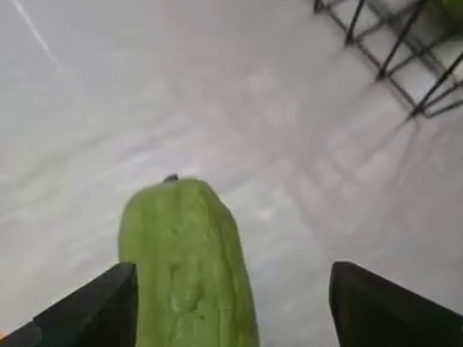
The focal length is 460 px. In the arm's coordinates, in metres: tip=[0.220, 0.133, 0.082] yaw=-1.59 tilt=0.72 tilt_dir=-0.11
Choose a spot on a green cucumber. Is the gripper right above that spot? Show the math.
Green cucumber: pixel (191, 316)
Spot straight below the gripper: (216, 308)
Error right in the picture: about -0.008 m
Error up in the picture: about -0.003 m
Picture right, in the arm's axes = (cos(yaw), sin(yaw)) = (cos(-1.59), sin(-1.59)) = (-0.019, -1.000)
Picture up, in the arm's axes = (-sin(yaw), cos(yaw)) = (1.000, -0.019)
Move = error right * picture right + error up * picture up = -0.008 * (-0.019, -1.000) + (-0.003) * (1.000, -0.019) = (-0.003, 0.008) m
New position = tip + move = (0.220, 0.133) + (-0.003, 0.008) = (0.217, 0.141) m
Distance to move = sqrt((-0.003)^2 + 0.008^2) = 0.009 m
Lined up (within 0.02 m)? 0.009 < 0.02, so yes
